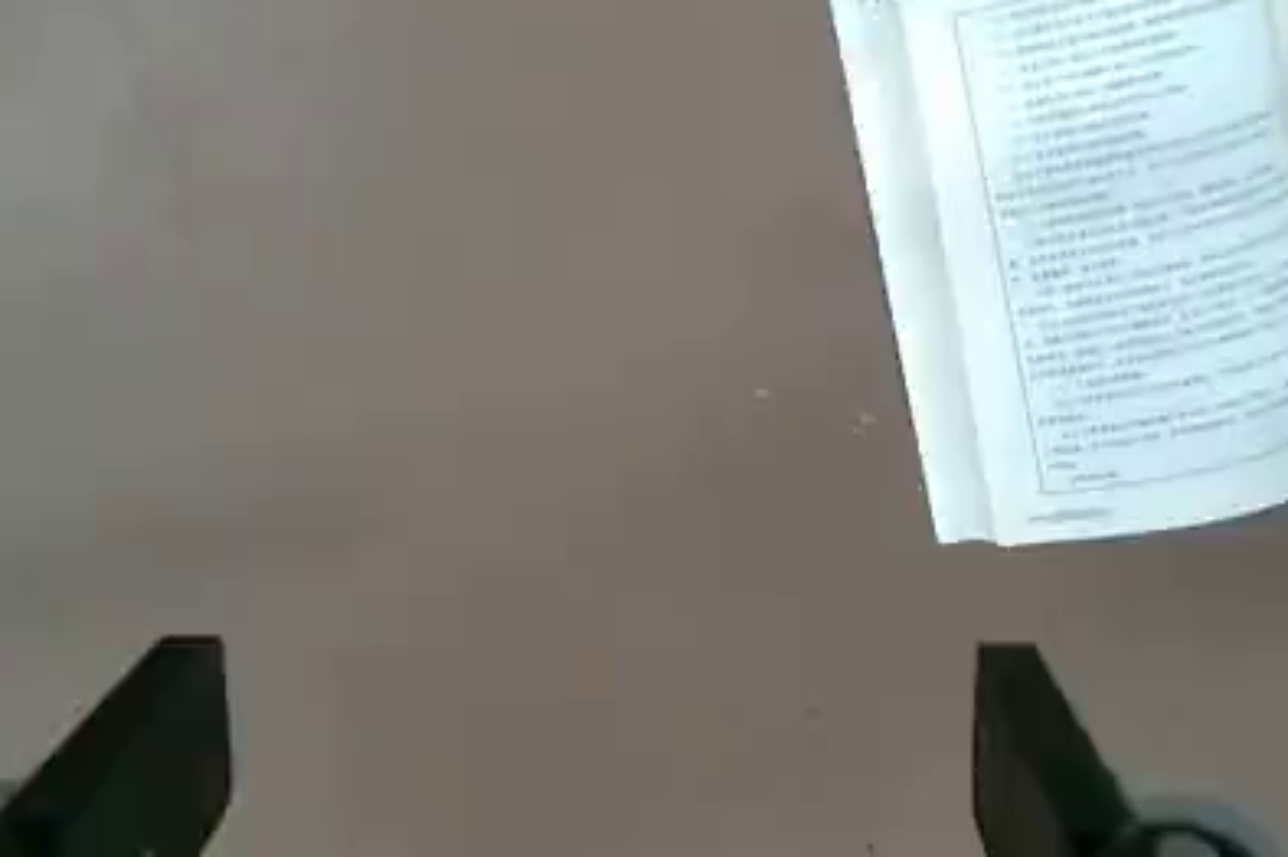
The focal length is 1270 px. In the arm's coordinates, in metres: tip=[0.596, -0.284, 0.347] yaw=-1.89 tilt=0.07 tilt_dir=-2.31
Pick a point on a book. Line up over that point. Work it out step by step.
Book: pixel (1270, 178)
Spot straight below the gripper: (615, 239)
Gap right in the picture: about 0.248 m
Gap up in the picture: about 0.024 m
Picture right, in the arm's axes = (cos(yaw), sin(yaw)) = (cos(-1.89), sin(-1.89)) = (-0.314, -0.949)
Picture up, in the arm's axes = (-sin(yaw), cos(yaw)) = (0.949, -0.314)
Move = gap right * picture right + gap up * picture up = 0.248 * (-0.314, -0.949) + 0.024 * (0.949, -0.314) = (-0.055, -0.243) m
Target = tip + move = (0.596, -0.284) + (-0.055, -0.243) = (0.541, -0.527) m
Length of the move = sqrt((-0.055)^2 + (-0.243)^2) = 0.249 m
Already lined up (within 0.02 m)? 0.249 >= 0.02, so no
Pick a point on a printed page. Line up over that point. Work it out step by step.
Printed page: pixel (1073, 148)
Spot straight below the gripper: (615, 239)
Gap right in the picture: about 0.170 m
Gap up in the picture: about 0.036 m
Picture right, in the arm's axes = (cos(yaw), sin(yaw)) = (cos(-1.89), sin(-1.89)) = (-0.314, -0.949)
Picture up, in the arm's axes = (-sin(yaw), cos(yaw)) = (0.949, -0.314)
Move = gap right * picture right + gap up * picture up = 0.170 * (-0.314, -0.949) + 0.036 * (0.949, -0.314) = (-0.019, -0.173) m
Target = tip + move = (0.596, -0.284) + (-0.019, -0.173) = (0.577, -0.457) m
Length of the move = sqrt((-0.019)^2 + (-0.173)^2) = 0.174 m
Already lined up (within 0.02 m)? 0.174 >= 0.02, so no
